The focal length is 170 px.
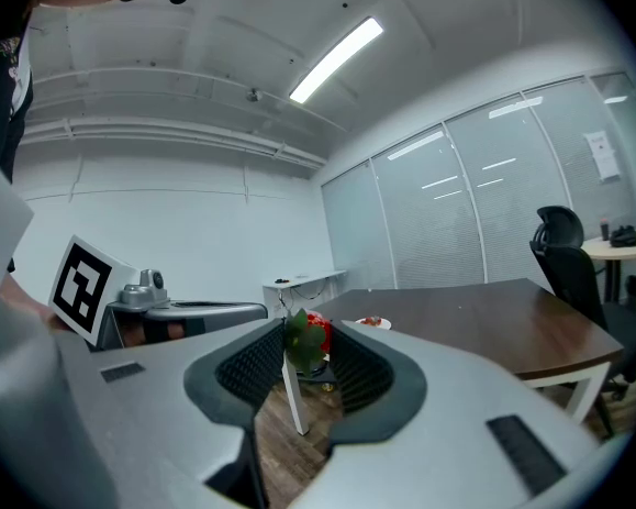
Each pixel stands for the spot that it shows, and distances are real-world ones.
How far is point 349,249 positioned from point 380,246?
0.532m

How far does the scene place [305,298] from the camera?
2416 mm

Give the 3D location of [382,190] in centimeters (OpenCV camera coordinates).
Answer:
(88.2, -84.7, 206.5)

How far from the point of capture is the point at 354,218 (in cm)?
247.1

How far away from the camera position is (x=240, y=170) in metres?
2.225

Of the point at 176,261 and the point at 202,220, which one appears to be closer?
the point at 176,261

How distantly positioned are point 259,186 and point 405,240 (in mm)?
2269

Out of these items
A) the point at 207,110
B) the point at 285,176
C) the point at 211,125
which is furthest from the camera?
the point at 285,176

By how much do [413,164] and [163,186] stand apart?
3.200 metres

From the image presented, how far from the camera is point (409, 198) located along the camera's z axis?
1827 mm

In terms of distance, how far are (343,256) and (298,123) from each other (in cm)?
239.8

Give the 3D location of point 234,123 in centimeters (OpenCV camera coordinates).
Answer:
(-127.4, -200.2, 192.6)

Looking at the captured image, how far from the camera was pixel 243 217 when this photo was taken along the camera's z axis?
2.210m

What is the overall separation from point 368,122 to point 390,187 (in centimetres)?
111.3

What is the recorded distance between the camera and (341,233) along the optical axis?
270.0 cm

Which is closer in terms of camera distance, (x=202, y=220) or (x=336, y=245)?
(x=202, y=220)

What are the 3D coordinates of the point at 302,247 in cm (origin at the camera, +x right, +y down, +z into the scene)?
(-25.7, -11.0, 276.1)

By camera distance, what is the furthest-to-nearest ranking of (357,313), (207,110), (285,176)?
(285,176), (207,110), (357,313)

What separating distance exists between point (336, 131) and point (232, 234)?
243.9 centimetres

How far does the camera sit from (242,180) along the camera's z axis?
223.6 centimetres

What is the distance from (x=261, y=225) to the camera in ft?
7.778

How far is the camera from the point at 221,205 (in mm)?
2026

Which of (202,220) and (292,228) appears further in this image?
(292,228)
